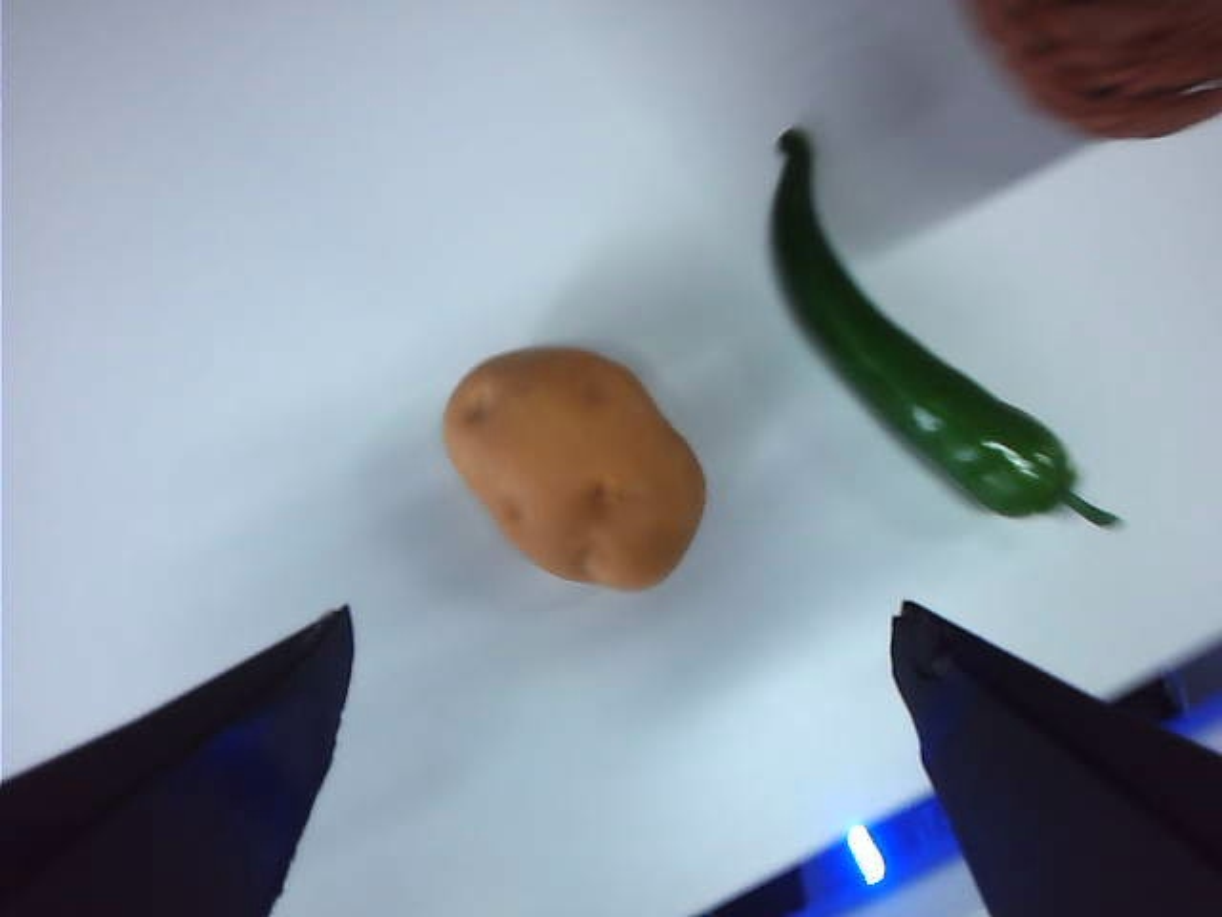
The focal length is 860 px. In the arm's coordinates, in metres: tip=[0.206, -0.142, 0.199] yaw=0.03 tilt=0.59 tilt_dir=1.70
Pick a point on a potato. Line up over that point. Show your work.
Potato: at (575, 465)
Going straight down, the gripper lands at: (661, 648)
Gap right in the picture ≈ -0.021 m
Gap up in the picture ≈ 0.053 m
Picture right, in the arm's axes = (cos(yaw), sin(yaw)) = (cos(0.03), sin(0.03)) = (1.000, 0.030)
Picture up, in the arm's axes = (-sin(yaw), cos(yaw)) = (-0.030, 1.000)
Move = gap right × picture right + gap up × picture up = -0.021 × (1.000, 0.030) + 0.053 × (-0.030, 1.000) = (-0.023, 0.052) m
New position = tip + move = (0.206, -0.142) + (-0.023, 0.052) = (0.183, -0.090) m
Length of the move = √((-0.023)² + 0.052²) = 0.057 m
Lined up before moving (within 0.02 m)? 0.057 ≥ 0.02, so no
